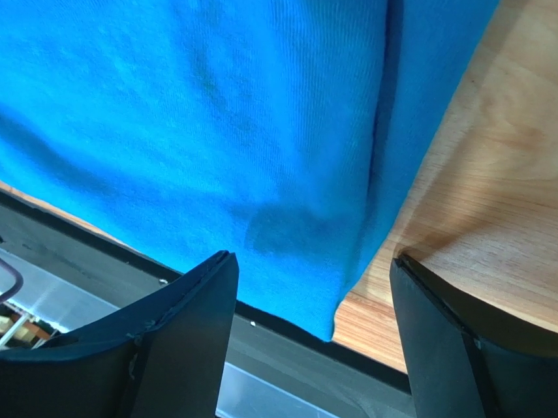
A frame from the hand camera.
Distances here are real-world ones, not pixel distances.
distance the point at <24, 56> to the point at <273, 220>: 103mm
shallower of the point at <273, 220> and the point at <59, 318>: The point at <273, 220>
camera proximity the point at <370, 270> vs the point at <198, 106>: The point at <198, 106>
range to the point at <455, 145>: 99mm
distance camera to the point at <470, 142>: 96mm
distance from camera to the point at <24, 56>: 153mm
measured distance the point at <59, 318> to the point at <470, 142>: 796mm
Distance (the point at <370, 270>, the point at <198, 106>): 88mm
